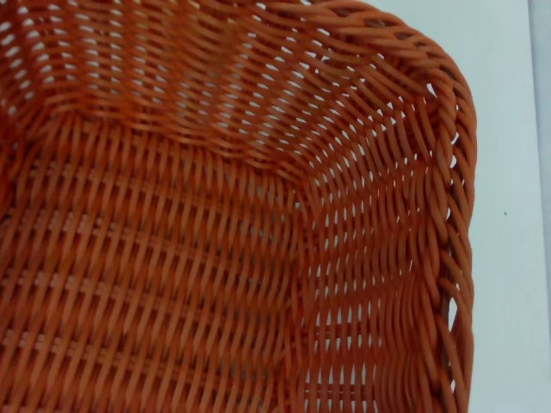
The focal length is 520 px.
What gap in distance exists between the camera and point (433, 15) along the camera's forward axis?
0.376m

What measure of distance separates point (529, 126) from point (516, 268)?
0.372 feet

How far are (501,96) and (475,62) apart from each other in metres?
0.031

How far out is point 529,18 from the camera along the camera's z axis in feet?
1.389

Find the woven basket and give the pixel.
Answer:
(216,242)

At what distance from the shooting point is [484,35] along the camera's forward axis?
394 millimetres

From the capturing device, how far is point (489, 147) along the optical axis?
0.363 m

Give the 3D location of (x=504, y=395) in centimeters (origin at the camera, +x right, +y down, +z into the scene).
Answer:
(12.9, 10.9, 30.6)

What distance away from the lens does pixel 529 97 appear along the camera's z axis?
1.293ft

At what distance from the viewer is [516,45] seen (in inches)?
16.09

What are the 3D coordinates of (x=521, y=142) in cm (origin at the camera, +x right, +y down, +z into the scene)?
(17.1, -4.7, 37.5)

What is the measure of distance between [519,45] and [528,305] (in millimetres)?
207

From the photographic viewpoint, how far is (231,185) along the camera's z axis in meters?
0.289

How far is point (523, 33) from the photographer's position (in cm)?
41.6
